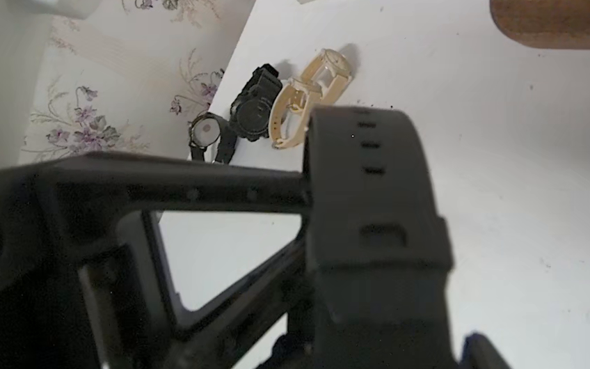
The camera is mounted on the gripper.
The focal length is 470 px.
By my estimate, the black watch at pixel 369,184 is 92 mm from the camera.
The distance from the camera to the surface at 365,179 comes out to 93 mm.
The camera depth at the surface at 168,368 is 92 mm.
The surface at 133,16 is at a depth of 641 mm.
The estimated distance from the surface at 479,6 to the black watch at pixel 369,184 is 314 mm.
